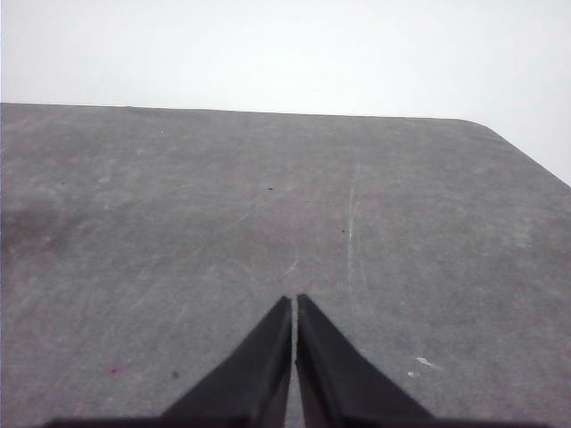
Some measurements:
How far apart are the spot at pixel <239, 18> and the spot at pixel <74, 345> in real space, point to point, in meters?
~0.533 m.

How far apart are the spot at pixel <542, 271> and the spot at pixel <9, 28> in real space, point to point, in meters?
~0.786 m.

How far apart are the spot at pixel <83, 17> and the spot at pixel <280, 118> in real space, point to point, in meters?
~0.335 m.

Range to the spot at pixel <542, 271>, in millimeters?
~355 mm.

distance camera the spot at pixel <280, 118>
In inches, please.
~27.0 in.

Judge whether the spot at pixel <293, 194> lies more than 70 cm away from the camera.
No.

